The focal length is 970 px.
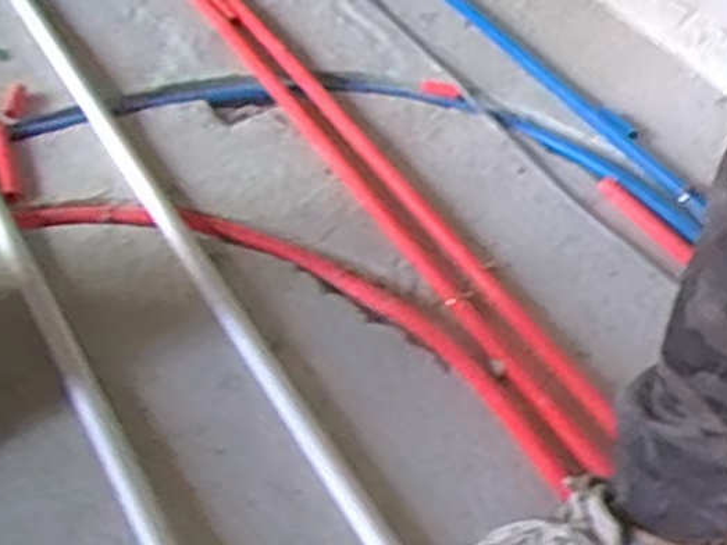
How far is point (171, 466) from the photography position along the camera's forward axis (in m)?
0.911

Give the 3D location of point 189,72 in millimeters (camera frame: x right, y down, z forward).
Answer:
(-245, -281, 1370)

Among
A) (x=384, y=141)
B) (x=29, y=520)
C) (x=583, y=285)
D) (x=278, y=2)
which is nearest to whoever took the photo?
(x=29, y=520)

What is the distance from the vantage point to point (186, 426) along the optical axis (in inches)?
37.49

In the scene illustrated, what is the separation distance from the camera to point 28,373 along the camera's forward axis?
0.995 metres

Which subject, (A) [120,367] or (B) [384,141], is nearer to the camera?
(A) [120,367]

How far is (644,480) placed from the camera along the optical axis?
70.3 centimetres

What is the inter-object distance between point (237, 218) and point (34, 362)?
300 millimetres

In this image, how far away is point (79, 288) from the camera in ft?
3.577

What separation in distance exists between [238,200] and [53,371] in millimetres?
315

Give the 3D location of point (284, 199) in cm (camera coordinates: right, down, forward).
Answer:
(-9.8, -9.0, 119.8)

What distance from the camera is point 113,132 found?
126.7 centimetres

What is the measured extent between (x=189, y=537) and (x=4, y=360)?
296 mm

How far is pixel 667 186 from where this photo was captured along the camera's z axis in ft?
3.967

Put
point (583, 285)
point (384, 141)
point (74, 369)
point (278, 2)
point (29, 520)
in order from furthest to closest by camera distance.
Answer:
1. point (278, 2)
2. point (384, 141)
3. point (583, 285)
4. point (74, 369)
5. point (29, 520)

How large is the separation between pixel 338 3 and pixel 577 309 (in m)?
0.648

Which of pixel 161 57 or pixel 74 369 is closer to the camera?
pixel 74 369

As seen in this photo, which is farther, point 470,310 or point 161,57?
point 161,57

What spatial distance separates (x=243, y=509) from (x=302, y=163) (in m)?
0.494

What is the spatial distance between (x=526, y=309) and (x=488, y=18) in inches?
23.49

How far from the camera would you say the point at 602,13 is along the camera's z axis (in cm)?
149.1

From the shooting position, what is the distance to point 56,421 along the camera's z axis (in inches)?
37.81

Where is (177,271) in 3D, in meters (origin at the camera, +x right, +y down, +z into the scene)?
(-0.211, -0.001, 1.100)
